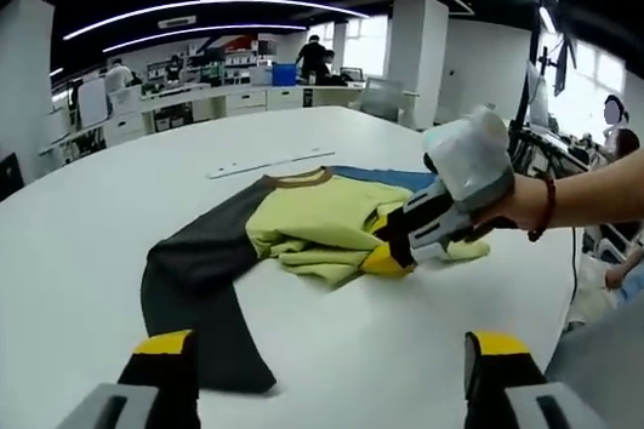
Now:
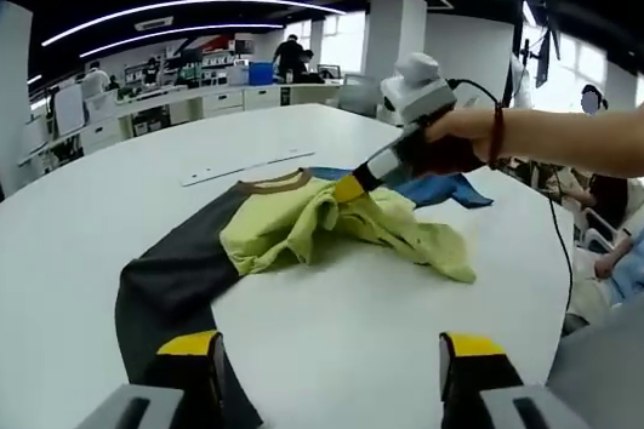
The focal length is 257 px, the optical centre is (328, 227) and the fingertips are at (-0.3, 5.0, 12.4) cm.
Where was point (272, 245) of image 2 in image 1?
[293, 234]
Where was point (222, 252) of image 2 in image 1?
[246, 238]
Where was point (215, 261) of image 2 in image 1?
[239, 245]
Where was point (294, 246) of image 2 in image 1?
[314, 237]
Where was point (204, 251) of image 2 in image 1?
[229, 236]
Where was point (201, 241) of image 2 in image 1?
[227, 227]
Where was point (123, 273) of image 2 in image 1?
[150, 253]
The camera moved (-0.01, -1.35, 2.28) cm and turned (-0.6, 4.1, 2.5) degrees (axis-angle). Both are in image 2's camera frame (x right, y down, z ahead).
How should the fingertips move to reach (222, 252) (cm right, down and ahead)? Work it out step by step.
In image 1: (246, 238)
Lens distortion: too large to triangulate
Estimated depth ≈ 26.1 cm
Right of the camera ≈ -11.5 cm
Down from the camera ≈ 2.7 cm
From the fingertips = (right, down, depth) − fingertips = (-11.5, 2.7, 26.1) − (-0.3, 5.0, 12.4) = (-11.2, -2.3, 13.7) cm
Between the fingers? no
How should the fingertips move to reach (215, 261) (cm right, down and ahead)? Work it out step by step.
In image 1: (239, 245)
Lens distortion: too large to triangulate
Estimated depth ≈ 25.1 cm
Right of the camera ≈ -11.9 cm
Down from the camera ≈ 3.5 cm
From the fingertips = (right, down, depth) − fingertips = (-11.9, 3.5, 25.1) − (-0.3, 5.0, 12.4) = (-11.6, -1.5, 12.7) cm
Between the fingers? no
